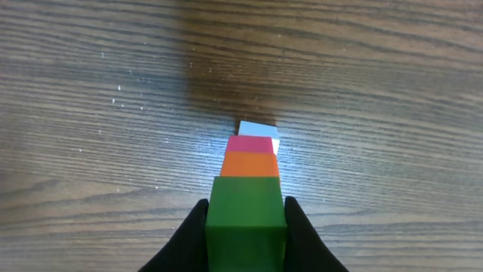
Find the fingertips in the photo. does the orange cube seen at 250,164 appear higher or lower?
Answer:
The orange cube seen at 250,164 is higher in the photo.
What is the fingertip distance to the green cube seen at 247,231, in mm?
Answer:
I estimate 20mm.
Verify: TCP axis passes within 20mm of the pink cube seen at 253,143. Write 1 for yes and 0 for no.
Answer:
1
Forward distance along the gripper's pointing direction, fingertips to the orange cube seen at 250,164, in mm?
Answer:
22mm.
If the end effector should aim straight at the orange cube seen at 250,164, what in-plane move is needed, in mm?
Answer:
I'd say 4mm right and 9mm up.
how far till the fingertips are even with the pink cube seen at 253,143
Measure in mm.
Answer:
Looks like 45mm.
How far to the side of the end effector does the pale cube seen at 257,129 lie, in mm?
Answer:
Just about 10mm right.
